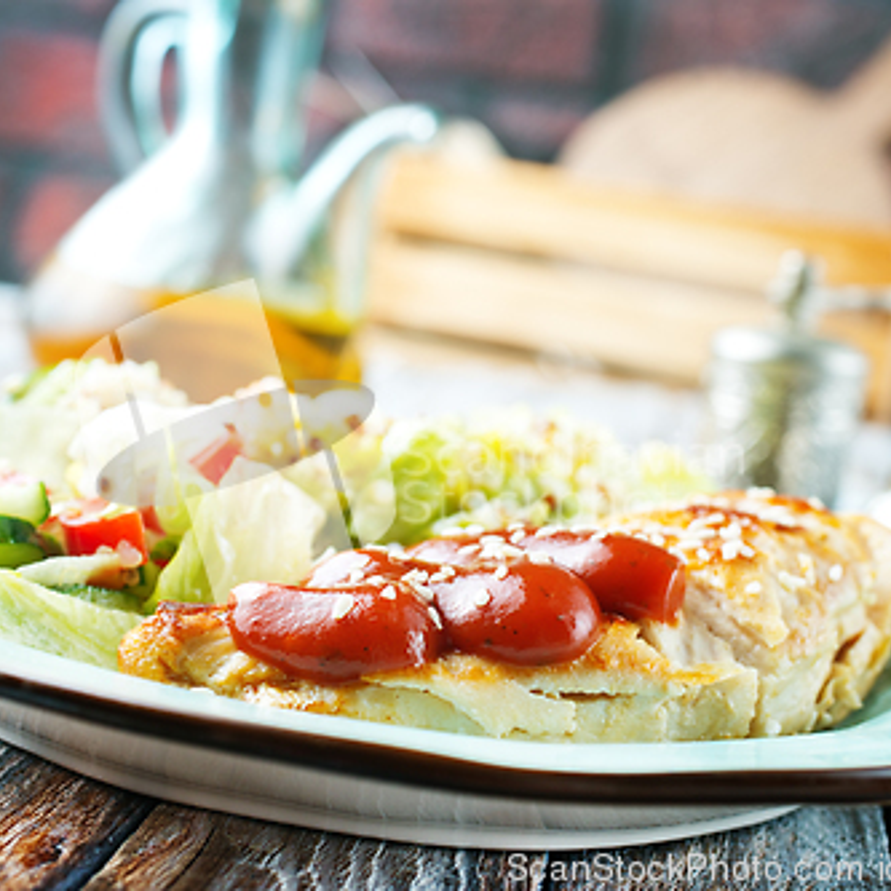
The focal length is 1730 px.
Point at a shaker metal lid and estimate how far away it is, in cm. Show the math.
Location: (787, 351)
Edges: (713, 338), (868, 362)
Apparent size = √((868 − 713)² + (362 − 338)²) = 157 px
Real size ≈ 4.7 cm
Depth = focal length × real size ÷ apparent size = 1730 × 4.7 ÷ 157 = 51.8 cm
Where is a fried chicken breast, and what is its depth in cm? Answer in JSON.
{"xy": [643, 675], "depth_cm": 30.2}
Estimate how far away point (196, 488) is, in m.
0.355
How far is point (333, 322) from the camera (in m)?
0.500
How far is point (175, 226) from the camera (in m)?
0.481
